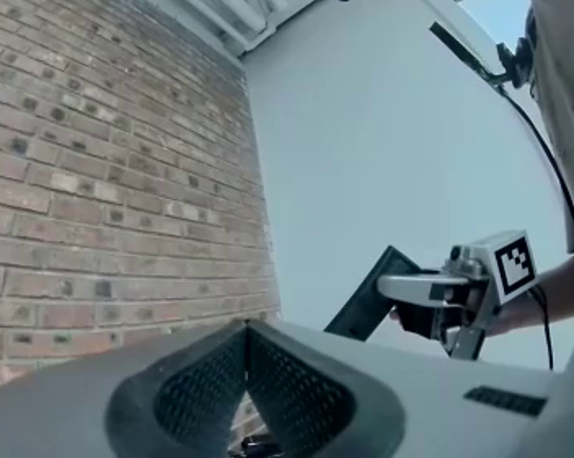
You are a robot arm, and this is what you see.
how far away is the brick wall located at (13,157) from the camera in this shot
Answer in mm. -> Roughly 316 mm.
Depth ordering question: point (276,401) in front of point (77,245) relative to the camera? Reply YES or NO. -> YES.
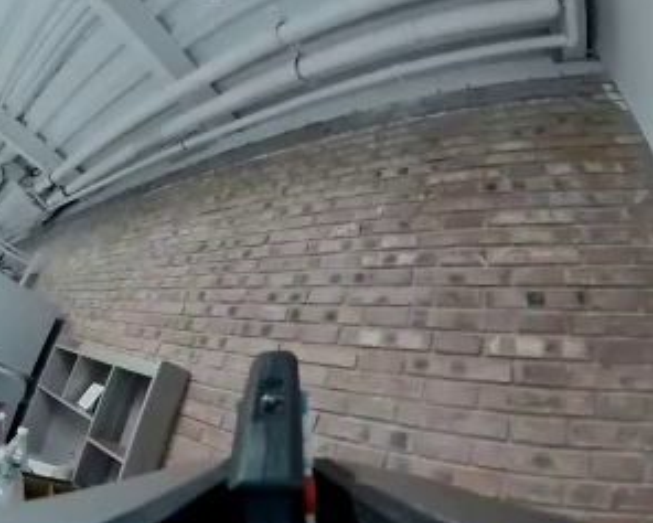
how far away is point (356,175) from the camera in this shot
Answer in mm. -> Roughly 1238 mm.
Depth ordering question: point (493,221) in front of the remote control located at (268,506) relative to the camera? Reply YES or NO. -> NO.
